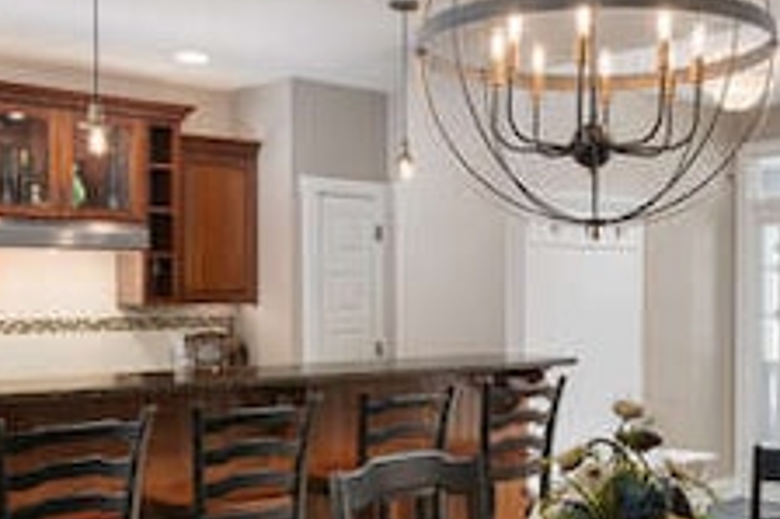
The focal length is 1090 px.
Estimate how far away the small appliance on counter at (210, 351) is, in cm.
607.6
